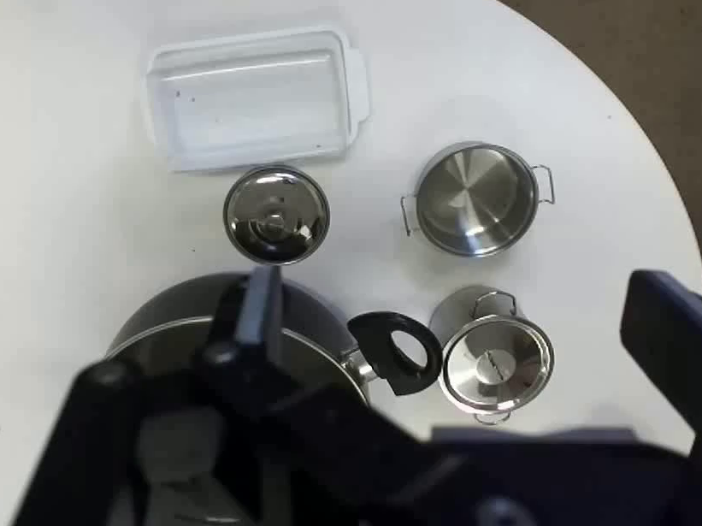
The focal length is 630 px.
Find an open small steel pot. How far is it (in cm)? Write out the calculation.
Position in the image: (476, 200)
Endpoints: (420, 176), (530, 223)
Size in the image = √((530 − 420)² + (223 − 176)²) = 120 px
Actual size ≈ 10.3 cm
Distance = focal length × actual size ÷ size in the image = 630 × 10.3 ÷ 120 = 54.1 cm
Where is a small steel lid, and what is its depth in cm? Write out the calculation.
Position in the image: (276, 215)
Endpoints: (223, 215), (329, 215)
Size in the image = 329 − 223 = 106 px
Actual size ≈ 9.2 cm
Distance = focal length × actual size ÷ size in the image = 630 × 9.2 ÷ 106 = 54.7 cm
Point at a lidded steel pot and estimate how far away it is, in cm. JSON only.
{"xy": [498, 363], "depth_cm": 54.1}
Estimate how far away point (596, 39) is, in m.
1.231
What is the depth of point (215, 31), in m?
0.500
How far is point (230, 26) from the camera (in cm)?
49.9
